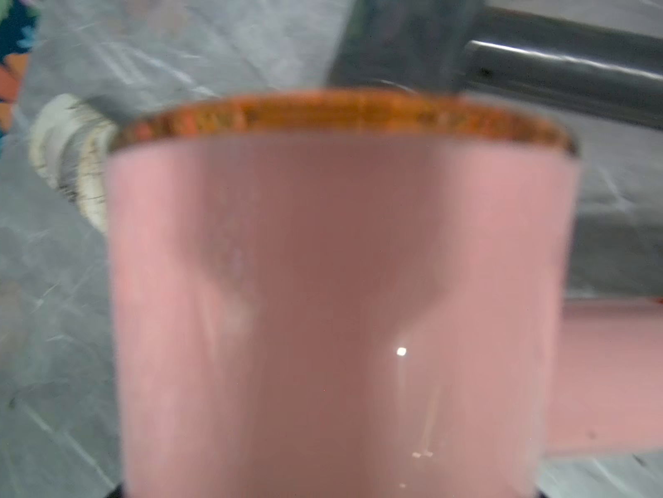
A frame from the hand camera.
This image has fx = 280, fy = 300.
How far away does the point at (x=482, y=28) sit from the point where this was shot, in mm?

153mm.

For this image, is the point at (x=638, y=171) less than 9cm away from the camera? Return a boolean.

False

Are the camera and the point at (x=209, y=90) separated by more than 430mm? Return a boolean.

False

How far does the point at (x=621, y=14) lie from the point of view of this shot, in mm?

185mm.

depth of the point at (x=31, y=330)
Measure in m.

0.205m.

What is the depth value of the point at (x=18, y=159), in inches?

10.0in.

